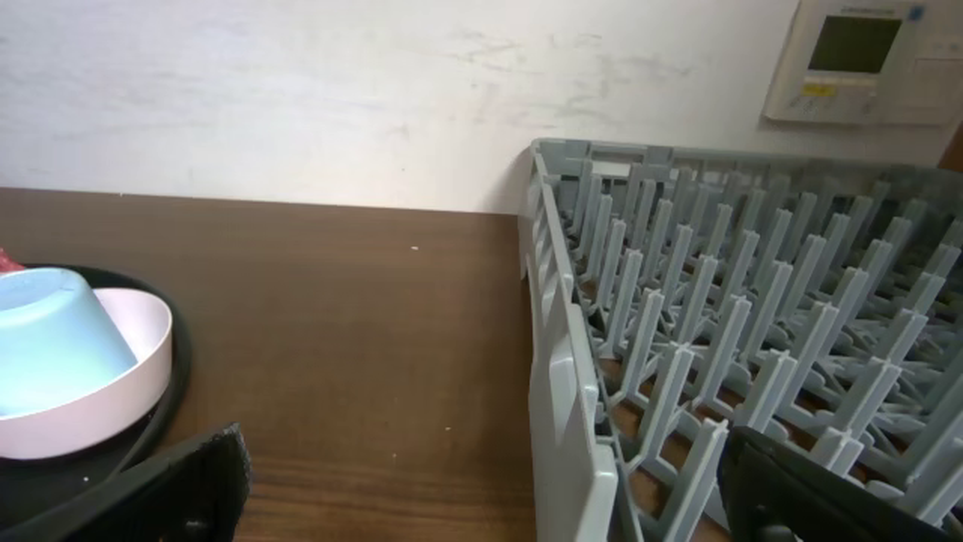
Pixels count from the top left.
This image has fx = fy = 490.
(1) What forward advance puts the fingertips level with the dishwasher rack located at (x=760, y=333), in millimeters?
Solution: For the fingertips to be even with the dishwasher rack located at (x=760, y=333), the arm must advance 250 millimeters.
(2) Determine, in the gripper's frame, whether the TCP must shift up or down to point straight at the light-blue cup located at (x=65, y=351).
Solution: In the tool frame, the vertical direction toward the light-blue cup located at (x=65, y=351) is down.
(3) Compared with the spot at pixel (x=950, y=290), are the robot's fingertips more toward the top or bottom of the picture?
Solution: The robot's fingertips are closer to the bottom edge than the spot at pixel (x=950, y=290).
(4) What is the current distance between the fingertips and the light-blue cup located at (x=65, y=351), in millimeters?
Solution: Measured from the fingertips, the light-blue cup located at (x=65, y=351) is 282 millimeters away.
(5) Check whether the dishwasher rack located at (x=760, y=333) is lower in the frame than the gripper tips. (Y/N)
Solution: N.
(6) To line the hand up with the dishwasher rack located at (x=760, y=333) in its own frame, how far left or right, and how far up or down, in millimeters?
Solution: In the gripper's own frame, pointing the fingers straight at the dishwasher rack located at (x=760, y=333) calls for a shift of 217 millimeters to the right and 129 millimeters down.
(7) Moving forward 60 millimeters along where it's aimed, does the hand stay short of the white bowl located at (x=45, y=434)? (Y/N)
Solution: Y.
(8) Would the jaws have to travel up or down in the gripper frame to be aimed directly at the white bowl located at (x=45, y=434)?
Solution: In the tool frame, the vertical direction toward the white bowl located at (x=45, y=434) is down.
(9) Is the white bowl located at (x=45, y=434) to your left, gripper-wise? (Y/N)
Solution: Y.
